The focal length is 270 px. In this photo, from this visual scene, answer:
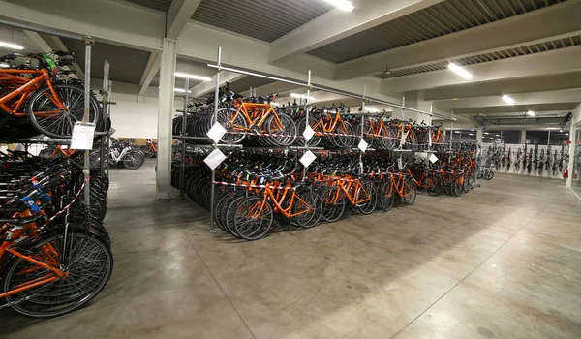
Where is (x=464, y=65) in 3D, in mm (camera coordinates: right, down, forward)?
(5022, -3007, 7738)

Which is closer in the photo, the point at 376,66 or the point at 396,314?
the point at 396,314

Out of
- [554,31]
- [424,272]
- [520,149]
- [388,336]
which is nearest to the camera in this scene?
[388,336]

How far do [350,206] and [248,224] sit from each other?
8.96 feet

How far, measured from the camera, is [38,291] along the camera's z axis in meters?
1.95

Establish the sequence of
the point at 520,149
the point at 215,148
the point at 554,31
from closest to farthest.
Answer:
the point at 215,148, the point at 554,31, the point at 520,149

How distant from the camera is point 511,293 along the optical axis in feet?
8.38

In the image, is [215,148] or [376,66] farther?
[376,66]

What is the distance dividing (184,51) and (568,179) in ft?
50.6

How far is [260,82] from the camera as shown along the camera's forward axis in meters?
10.9

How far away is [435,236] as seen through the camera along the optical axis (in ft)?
13.4

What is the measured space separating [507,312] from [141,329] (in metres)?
2.87

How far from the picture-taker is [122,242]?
3.30 metres

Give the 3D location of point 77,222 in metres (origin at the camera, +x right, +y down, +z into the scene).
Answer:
(-1.69, 0.42, 2.13)

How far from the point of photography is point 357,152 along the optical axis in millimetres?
6637

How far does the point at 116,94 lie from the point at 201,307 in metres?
14.0

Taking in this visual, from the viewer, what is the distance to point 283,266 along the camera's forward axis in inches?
112

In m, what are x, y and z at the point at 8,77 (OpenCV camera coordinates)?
(-2.35, -0.77, 2.23)

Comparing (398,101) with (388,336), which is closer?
(388,336)

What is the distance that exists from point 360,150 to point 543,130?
63.0ft

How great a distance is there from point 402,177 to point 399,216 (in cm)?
105

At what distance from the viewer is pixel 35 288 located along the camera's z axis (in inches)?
77.7

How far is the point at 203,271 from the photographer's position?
268 centimetres
